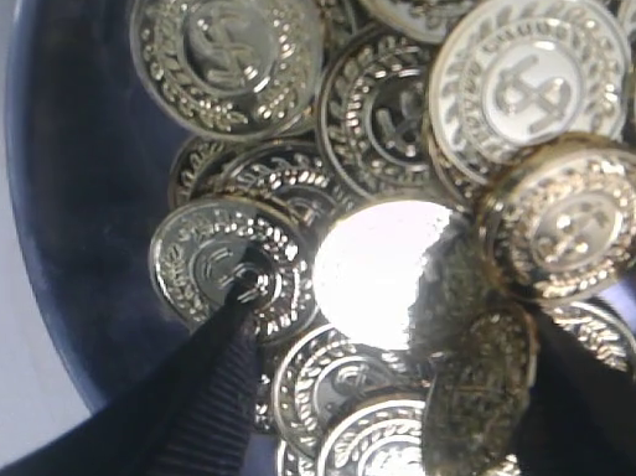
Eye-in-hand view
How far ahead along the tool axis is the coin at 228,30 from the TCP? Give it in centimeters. About 0.8 centimeters.
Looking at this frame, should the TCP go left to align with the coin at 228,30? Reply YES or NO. YES.
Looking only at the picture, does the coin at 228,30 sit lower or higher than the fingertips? Higher.
